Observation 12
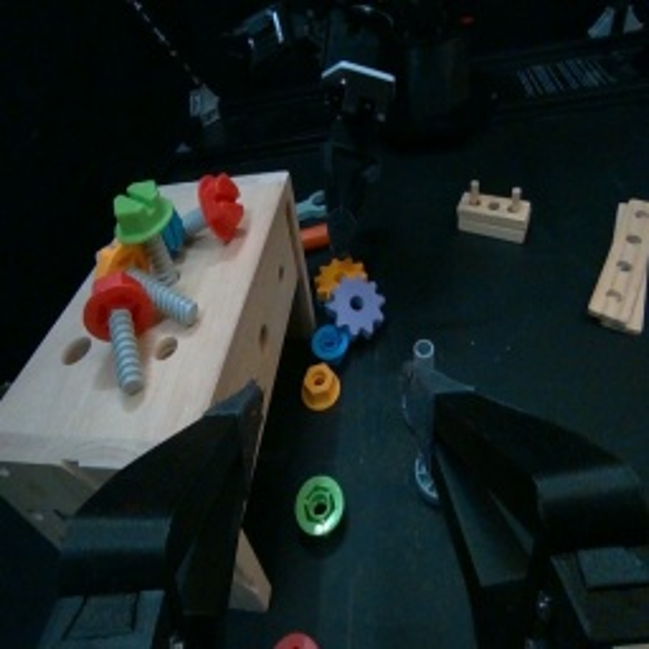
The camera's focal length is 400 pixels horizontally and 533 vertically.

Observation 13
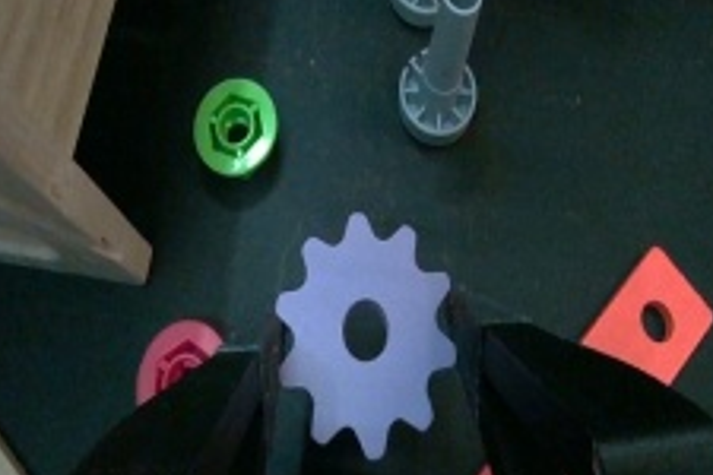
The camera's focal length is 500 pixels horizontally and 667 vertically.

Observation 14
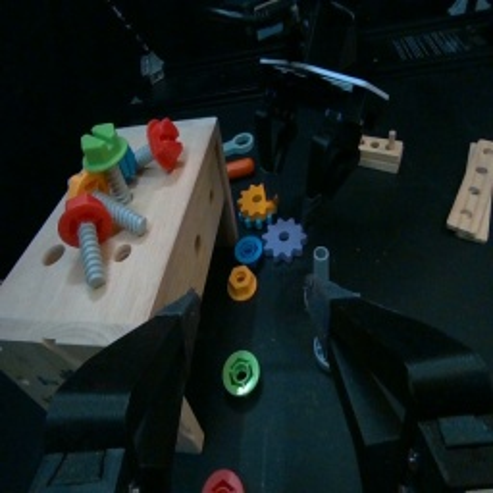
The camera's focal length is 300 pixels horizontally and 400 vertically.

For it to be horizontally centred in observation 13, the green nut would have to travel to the right.
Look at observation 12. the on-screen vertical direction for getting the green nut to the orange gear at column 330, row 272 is up
